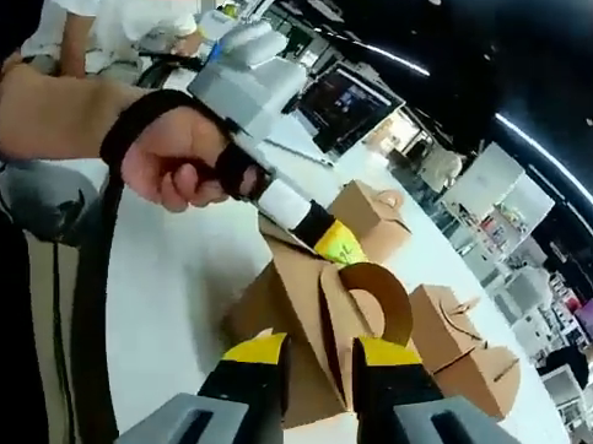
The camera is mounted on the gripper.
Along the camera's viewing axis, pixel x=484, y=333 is 49 cm out.
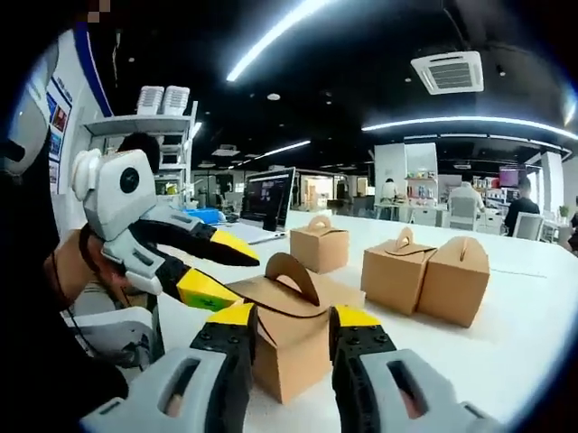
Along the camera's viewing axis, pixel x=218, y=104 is 297 cm out.
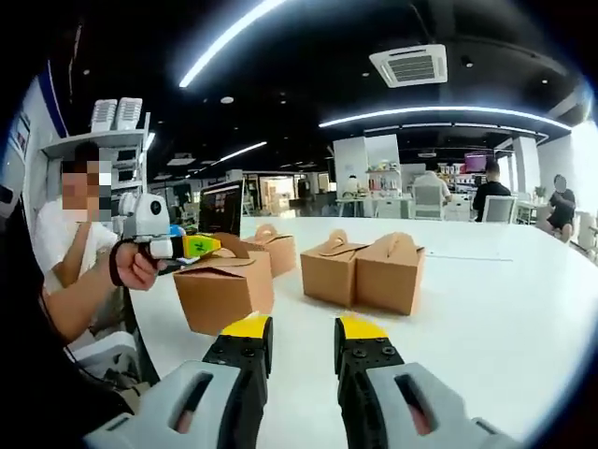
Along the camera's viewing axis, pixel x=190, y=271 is 19 cm out.
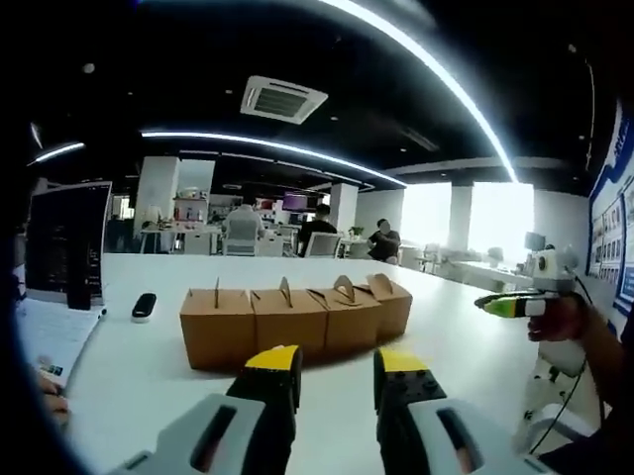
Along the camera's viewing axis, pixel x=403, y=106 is 220 cm out.
